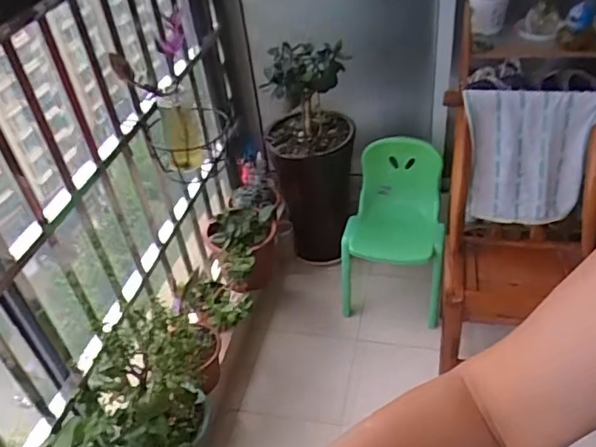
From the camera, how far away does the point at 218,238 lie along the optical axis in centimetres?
169.5

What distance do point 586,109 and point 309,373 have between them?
1043 millimetres

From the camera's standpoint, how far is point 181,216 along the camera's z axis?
1633 millimetres

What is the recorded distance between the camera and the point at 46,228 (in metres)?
1.03

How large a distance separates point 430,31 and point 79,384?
1.47 m

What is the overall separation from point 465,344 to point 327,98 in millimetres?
864

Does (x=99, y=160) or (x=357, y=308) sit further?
(x=357, y=308)

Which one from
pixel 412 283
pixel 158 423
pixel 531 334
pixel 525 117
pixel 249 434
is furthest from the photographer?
pixel 412 283

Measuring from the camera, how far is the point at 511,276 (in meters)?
1.46

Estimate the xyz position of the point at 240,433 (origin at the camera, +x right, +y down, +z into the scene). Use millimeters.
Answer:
(-168, 612, 1634)

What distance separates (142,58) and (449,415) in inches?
48.36

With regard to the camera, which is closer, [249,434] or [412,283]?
[249,434]

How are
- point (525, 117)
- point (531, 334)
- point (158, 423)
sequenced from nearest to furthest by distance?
point (531, 334), point (158, 423), point (525, 117)

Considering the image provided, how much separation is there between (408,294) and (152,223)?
0.89 meters

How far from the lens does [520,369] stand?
34.1cm

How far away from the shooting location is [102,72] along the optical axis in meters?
1.20

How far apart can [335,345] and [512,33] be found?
40.37 inches

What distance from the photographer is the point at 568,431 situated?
34.7 centimetres

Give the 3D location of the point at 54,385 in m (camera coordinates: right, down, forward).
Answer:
(-0.493, 0.329, 1.138)

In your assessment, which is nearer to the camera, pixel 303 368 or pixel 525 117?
pixel 525 117

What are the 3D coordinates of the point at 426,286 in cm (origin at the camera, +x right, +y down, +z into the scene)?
(41.1, 20.2, 178.3)

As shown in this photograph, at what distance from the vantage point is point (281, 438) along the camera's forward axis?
1568 millimetres

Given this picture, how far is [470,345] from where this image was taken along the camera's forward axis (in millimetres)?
1732
